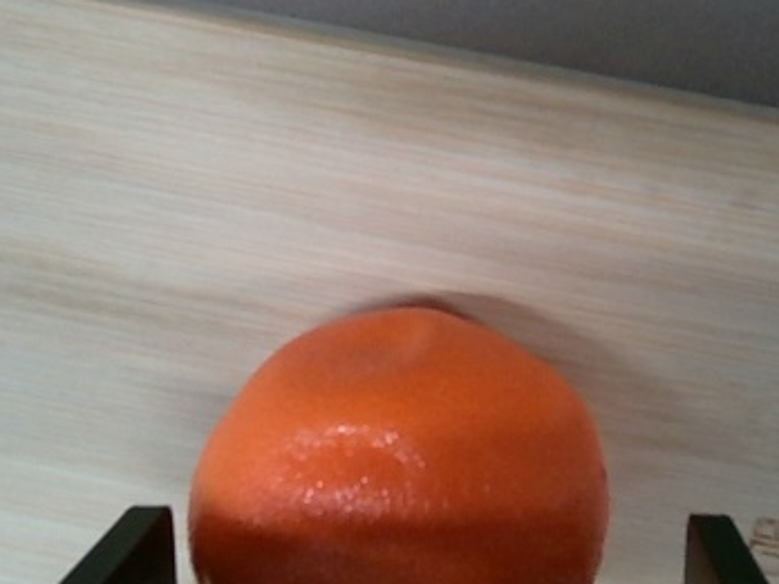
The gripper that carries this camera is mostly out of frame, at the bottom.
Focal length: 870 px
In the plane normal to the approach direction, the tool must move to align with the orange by 0.002 m left and 0.021 m up.
